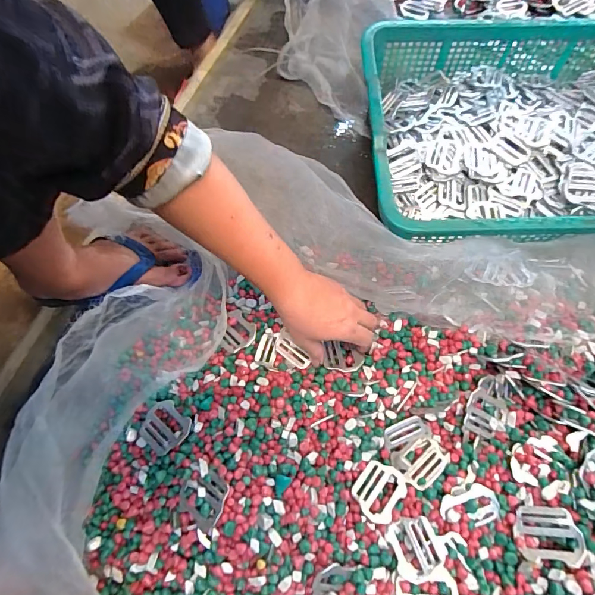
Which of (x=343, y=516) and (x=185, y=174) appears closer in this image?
(x=185, y=174)

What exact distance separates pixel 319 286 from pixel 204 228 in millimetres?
130

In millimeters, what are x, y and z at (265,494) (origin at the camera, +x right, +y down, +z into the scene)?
(-33, 202, 396)

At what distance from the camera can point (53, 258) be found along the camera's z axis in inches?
17.86

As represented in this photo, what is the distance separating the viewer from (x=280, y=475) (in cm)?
39.7

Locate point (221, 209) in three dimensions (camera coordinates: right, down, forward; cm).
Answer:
(-6.6, -7.7, 33.8)

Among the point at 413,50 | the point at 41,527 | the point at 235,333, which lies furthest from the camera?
the point at 413,50

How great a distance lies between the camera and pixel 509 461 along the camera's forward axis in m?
0.42

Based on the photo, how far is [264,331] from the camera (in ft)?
1.65

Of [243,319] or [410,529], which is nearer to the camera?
[410,529]

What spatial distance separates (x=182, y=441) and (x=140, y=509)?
0.09 metres

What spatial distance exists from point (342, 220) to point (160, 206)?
20.8 cm

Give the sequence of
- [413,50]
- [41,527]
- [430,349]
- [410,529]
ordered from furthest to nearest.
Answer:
[413,50] > [430,349] > [410,529] > [41,527]

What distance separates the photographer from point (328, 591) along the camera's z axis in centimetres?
37.2

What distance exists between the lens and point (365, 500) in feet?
1.33

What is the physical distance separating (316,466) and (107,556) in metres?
0.25

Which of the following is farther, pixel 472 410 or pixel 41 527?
pixel 472 410

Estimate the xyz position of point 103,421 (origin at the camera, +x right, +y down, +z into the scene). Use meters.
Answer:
(-0.240, 0.153, 0.477)

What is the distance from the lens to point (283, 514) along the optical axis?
0.39m

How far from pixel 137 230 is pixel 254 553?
0.42 meters

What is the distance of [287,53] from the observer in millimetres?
690

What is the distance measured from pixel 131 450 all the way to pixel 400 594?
1.074ft

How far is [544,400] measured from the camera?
44.1cm
